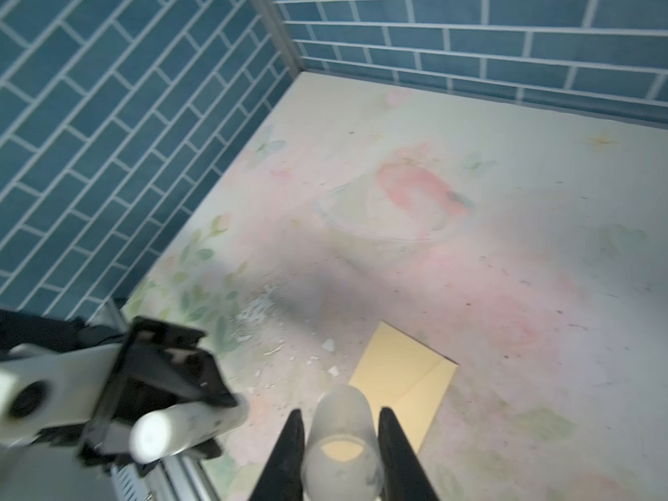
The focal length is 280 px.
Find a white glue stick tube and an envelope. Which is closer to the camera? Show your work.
White glue stick tube: pixel (173, 428), depth ~ 15.9 cm
Envelope: pixel (402, 376), depth ~ 36.3 cm
Depths: 15.9 < 36.3
Closer: white glue stick tube
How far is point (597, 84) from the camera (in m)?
0.385
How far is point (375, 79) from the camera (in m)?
0.643
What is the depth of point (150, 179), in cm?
64.0
